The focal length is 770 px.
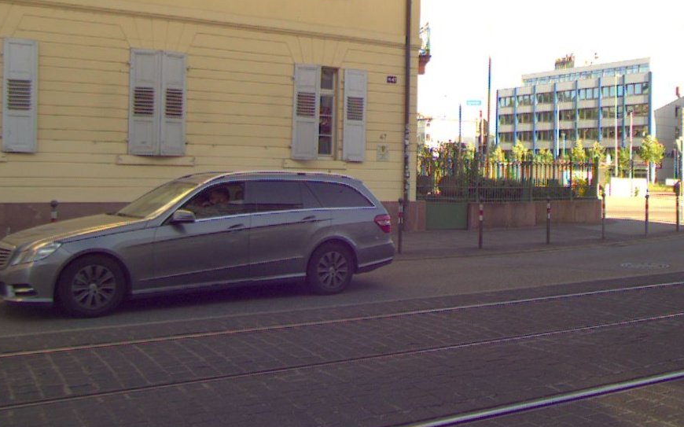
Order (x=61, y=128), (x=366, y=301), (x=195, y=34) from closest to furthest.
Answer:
(x=366, y=301) < (x=61, y=128) < (x=195, y=34)

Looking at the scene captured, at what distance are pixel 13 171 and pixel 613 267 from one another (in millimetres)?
10789

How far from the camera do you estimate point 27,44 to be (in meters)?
14.7

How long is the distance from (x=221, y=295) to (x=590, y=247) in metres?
8.56

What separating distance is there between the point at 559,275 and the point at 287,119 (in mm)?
8096

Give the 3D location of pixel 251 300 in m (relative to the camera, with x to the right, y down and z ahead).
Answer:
(-1.03, 0.95, 9.16)

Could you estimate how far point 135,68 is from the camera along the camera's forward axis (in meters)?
15.5

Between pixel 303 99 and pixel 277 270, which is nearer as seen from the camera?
pixel 277 270

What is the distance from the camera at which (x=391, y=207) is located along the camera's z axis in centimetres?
1037

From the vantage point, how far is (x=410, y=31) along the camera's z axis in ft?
60.3

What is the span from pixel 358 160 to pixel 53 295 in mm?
9488

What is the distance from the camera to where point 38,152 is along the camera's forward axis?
14.9m

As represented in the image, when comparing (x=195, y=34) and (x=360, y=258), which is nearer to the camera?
(x=360, y=258)

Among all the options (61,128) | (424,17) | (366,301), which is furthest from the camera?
(424,17)

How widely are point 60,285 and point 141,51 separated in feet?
25.5

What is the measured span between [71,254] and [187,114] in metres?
7.88

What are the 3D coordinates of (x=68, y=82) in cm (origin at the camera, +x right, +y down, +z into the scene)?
(-518, -240, 1509)

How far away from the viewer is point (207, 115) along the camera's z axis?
1633cm

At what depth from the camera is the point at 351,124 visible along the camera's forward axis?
58.1ft

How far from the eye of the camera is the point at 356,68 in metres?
17.7

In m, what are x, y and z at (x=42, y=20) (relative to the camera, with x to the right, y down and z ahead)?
(-5.58, -3.47, 14.78)

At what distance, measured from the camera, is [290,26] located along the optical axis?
16954mm

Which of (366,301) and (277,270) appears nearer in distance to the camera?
(366,301)
